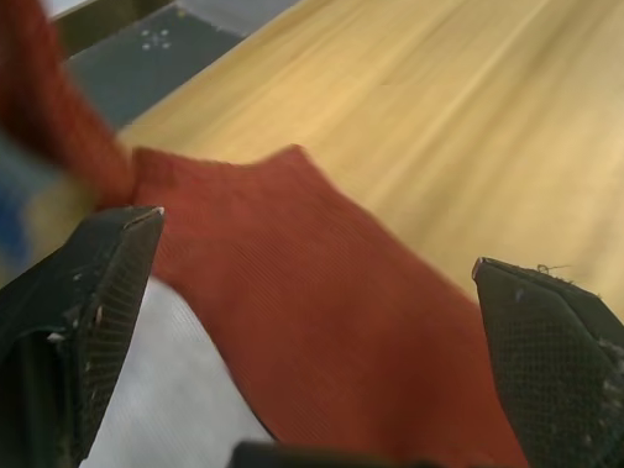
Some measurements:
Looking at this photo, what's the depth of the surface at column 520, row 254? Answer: The camera is 0.197 m from the surface at column 520, row 254.
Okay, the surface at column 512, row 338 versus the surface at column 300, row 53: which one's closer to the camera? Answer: The surface at column 512, row 338 is in front.
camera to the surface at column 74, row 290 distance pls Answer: Around 0.065 m.
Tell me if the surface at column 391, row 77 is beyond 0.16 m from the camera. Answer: Yes
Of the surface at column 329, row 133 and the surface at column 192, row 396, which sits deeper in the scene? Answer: The surface at column 329, row 133 is further away.
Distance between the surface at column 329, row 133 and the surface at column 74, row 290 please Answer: It's about 0.176 m.
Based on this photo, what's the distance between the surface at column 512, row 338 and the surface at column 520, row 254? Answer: Straight line: 0.115 m.
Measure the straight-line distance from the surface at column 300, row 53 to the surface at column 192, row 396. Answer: Roughly 0.182 m.
